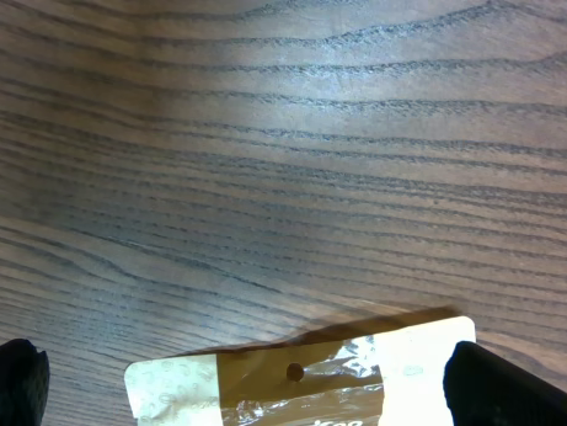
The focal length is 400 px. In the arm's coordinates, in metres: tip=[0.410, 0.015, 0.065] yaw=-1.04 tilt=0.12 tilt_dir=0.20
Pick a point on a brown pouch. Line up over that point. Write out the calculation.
Brown pouch: at (349, 389)
Going straight down, the gripper lands at: (223, 247)
Gap right in the picture ≈ 0.054 m
Gap up in the picture ≈ -0.061 m
Picture right, in the arm's axes = (cos(yaw), sin(yaw)) = (cos(-1.04), sin(-1.04)) = (0.506, -0.862)
Picture up, in the arm's axes = (-sin(yaw), cos(yaw)) = (0.862, 0.506)
Move = gap right × picture right + gap up × picture up = 0.054 × (0.506, -0.862) + (-0.061) × (0.862, 0.506) = (-0.025, -0.077) m
Target = tip + move = (0.410, 0.015) + (-0.025, -0.077) = (0.385, -0.062) m
Distance to move = √((-0.025)² + (-0.077)²) = 0.081 m
Lined up already (within 0.02 m)? 0.081 ≥ 0.02, so no
